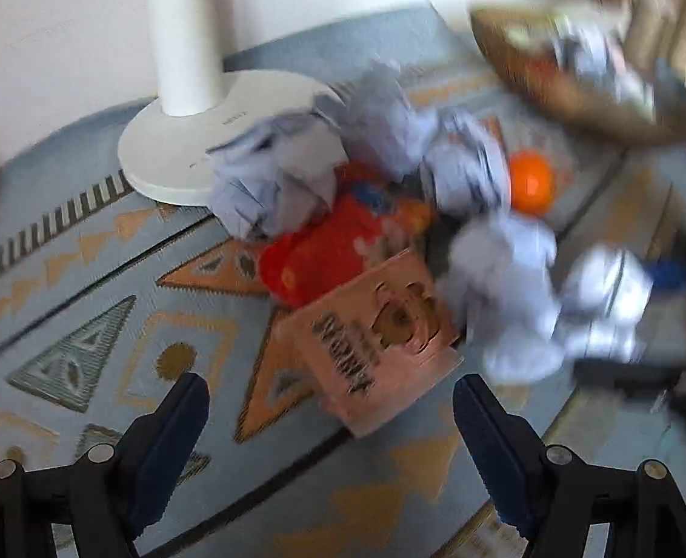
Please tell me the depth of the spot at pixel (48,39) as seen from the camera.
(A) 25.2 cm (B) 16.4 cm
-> (B)
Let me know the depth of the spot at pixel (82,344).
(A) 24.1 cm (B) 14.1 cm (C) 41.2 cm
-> (B)
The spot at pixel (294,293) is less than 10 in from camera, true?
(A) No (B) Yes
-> (B)
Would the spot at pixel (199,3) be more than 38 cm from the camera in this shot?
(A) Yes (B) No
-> (B)
